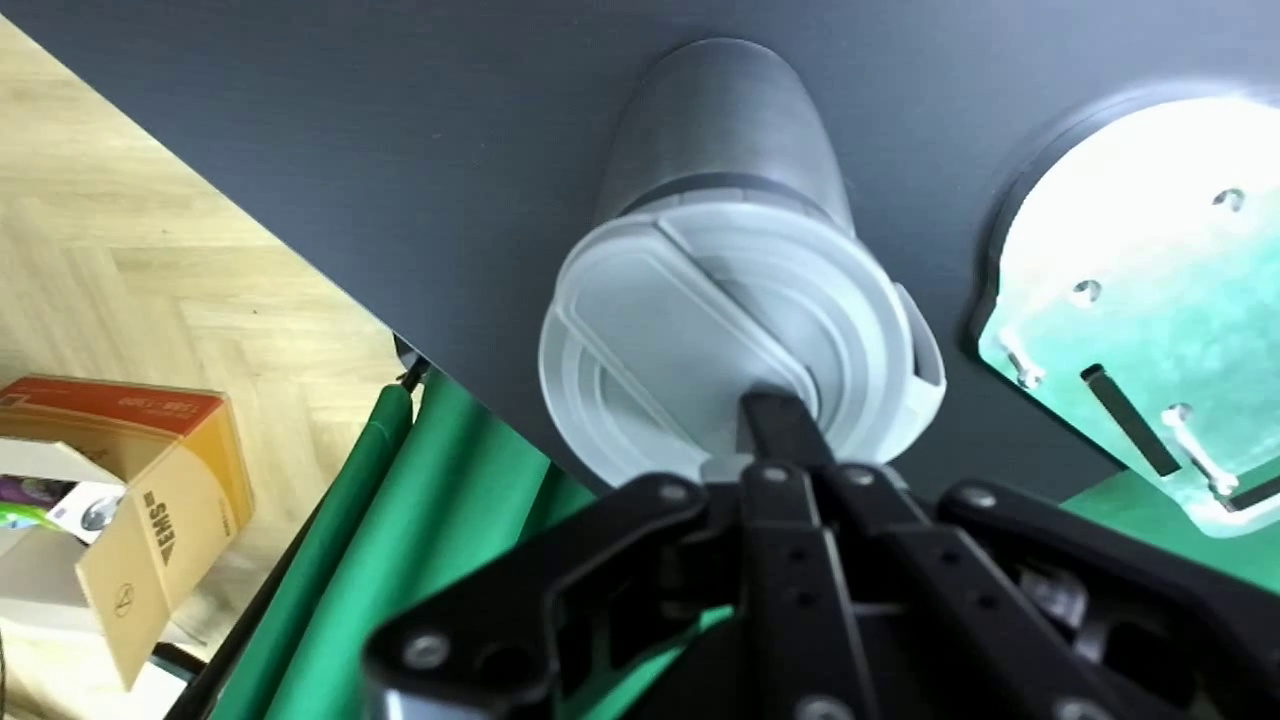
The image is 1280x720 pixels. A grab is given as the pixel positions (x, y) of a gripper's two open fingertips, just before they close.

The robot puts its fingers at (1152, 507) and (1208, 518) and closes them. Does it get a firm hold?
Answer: No

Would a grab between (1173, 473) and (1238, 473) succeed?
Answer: Yes

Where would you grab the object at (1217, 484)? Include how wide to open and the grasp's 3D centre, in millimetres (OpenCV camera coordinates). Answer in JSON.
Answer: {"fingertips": [[1150, 473], [1267, 462]], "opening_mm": 60, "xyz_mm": [324, 60, 421]}

